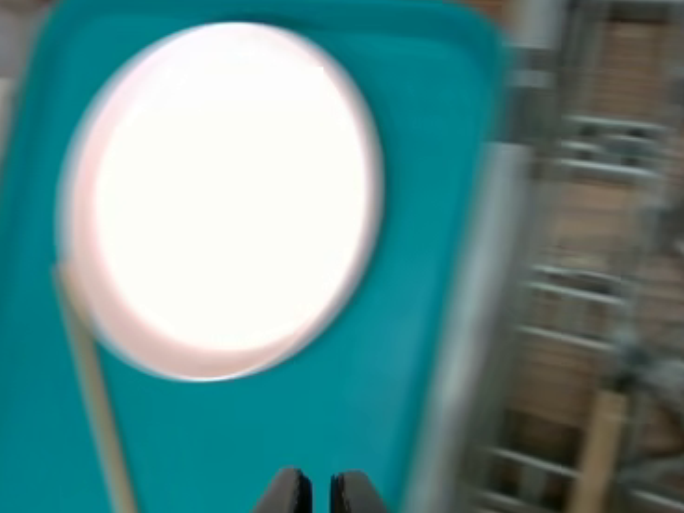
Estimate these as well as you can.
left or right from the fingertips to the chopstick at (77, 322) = left
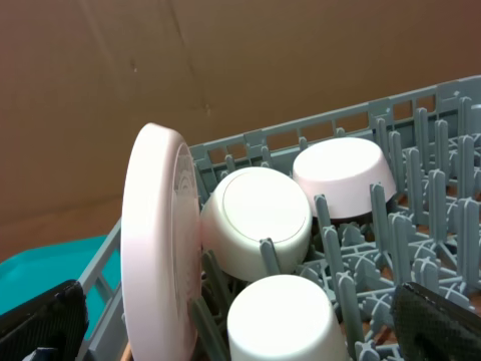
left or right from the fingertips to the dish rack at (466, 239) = right
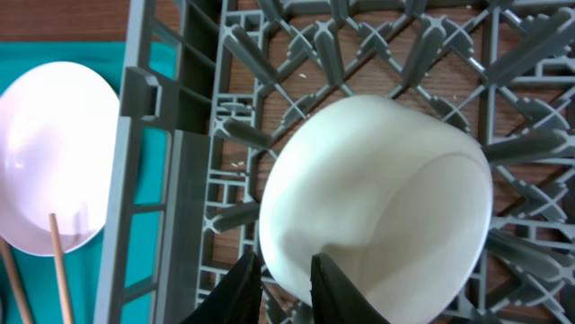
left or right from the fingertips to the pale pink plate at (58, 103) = left
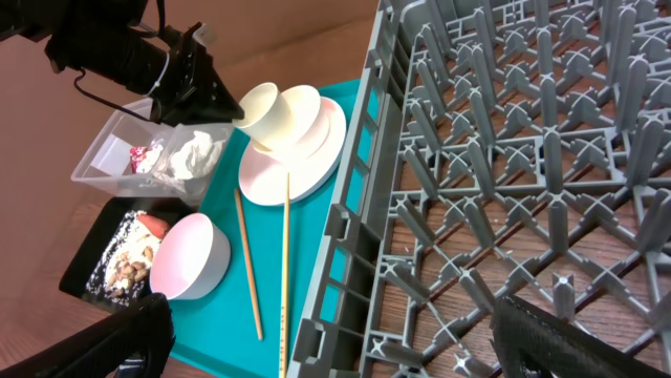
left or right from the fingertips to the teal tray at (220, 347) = left
